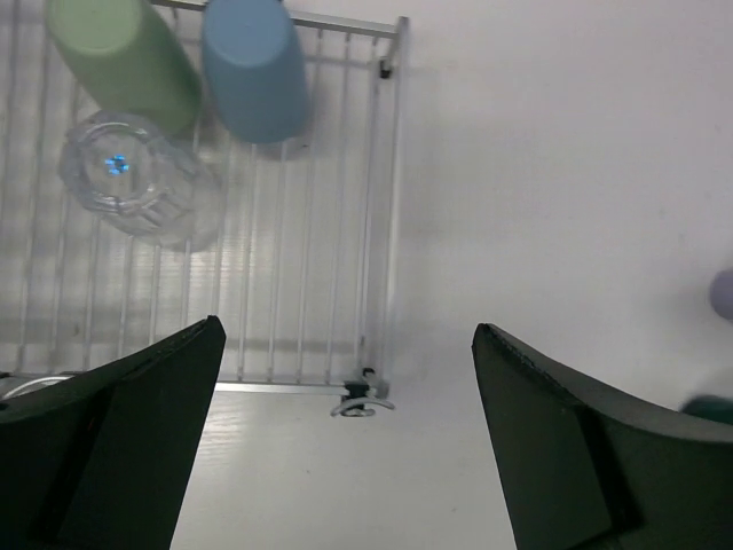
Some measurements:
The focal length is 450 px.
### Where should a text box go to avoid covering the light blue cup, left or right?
right

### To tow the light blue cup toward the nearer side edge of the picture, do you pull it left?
yes

